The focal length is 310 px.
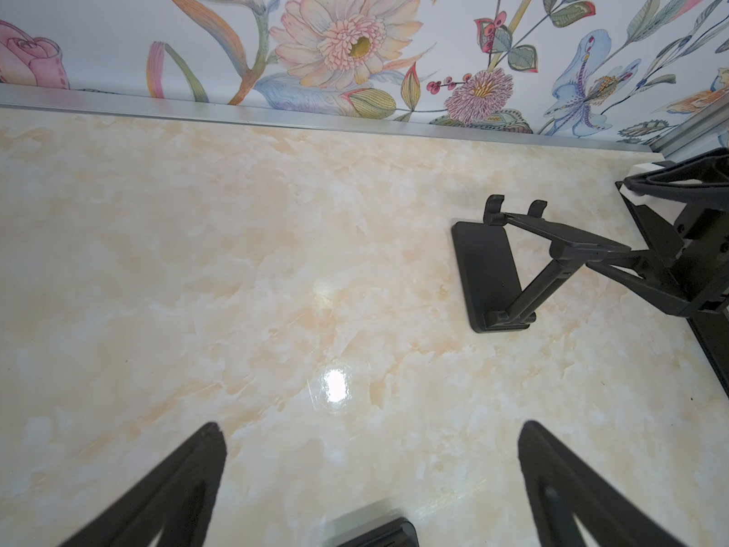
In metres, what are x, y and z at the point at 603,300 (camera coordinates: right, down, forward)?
(0.299, 0.031, 0.374)

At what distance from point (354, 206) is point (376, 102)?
0.470ft

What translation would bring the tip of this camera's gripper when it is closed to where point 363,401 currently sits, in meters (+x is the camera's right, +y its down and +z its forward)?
(-0.004, 0.049, 0.156)

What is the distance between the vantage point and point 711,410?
0.365 m

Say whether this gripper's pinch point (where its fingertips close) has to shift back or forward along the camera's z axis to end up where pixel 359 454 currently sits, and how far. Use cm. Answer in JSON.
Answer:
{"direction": "forward", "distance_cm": 14.3}

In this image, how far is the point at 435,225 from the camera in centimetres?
33.5

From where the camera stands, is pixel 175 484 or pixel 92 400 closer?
pixel 175 484

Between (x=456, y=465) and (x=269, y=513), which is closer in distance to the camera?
(x=269, y=513)

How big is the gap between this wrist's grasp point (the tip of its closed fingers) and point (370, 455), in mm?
167

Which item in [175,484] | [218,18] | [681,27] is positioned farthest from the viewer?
[681,27]

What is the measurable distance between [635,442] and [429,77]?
435 millimetres

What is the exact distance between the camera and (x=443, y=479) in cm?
25.1

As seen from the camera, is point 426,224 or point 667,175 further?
point 426,224

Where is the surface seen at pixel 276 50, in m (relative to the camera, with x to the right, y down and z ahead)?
(-0.082, -0.197, 0.287)

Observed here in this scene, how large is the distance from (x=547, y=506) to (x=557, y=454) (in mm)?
16

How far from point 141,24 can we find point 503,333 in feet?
1.356

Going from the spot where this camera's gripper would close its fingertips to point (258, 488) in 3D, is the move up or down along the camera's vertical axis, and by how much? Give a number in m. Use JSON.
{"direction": "down", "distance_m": 0.089}

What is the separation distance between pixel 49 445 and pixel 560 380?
1.358ft

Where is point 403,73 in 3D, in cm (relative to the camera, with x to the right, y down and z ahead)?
(4.3, -20.9, 33.6)

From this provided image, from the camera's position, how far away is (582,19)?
318 mm

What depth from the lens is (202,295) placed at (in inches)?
9.62

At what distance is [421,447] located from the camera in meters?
0.254

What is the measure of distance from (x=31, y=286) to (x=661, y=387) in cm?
60.7

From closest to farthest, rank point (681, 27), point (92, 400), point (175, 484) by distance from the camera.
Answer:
point (175, 484), point (92, 400), point (681, 27)

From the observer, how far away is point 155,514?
7.0 centimetres

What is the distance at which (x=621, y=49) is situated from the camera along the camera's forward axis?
363 mm

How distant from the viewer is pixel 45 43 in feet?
0.823
